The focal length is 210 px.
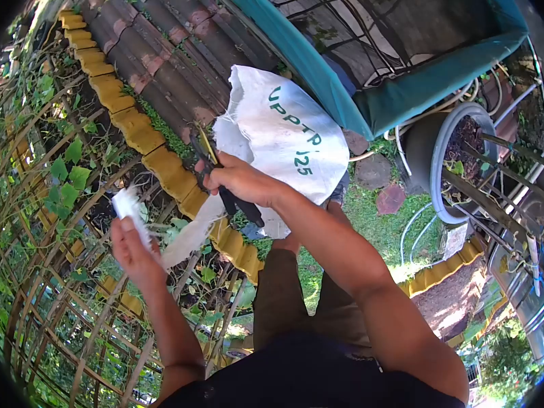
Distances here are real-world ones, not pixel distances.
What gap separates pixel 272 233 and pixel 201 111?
0.716m

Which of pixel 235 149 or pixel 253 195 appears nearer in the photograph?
pixel 253 195

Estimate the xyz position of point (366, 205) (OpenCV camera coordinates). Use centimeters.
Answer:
(55.1, 0.8, 112.6)

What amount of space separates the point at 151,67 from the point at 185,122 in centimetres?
36.6

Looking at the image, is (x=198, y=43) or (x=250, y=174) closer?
(x=250, y=174)

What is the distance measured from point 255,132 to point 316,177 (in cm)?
26.4

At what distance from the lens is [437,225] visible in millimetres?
1134

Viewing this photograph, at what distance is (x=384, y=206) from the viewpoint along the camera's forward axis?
106.3 centimetres

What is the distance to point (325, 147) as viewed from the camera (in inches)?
24.38

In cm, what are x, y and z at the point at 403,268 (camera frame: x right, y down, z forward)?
(106.4, 53.4, 138.9)

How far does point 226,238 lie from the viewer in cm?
120.4

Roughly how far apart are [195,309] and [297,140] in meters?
0.892

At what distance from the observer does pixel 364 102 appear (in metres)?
0.540

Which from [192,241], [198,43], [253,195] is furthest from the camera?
[198,43]

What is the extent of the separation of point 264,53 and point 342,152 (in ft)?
1.815

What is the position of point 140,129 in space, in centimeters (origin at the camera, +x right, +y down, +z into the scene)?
(-67.5, -37.3, 86.2)

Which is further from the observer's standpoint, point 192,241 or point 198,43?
point 198,43

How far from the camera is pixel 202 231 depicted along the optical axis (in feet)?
1.366

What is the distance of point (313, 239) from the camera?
0.994 ft

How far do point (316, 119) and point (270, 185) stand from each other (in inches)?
13.87

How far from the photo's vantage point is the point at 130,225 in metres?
0.235

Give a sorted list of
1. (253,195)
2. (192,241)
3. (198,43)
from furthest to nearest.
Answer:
(198,43)
(192,241)
(253,195)

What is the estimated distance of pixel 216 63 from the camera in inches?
29.76
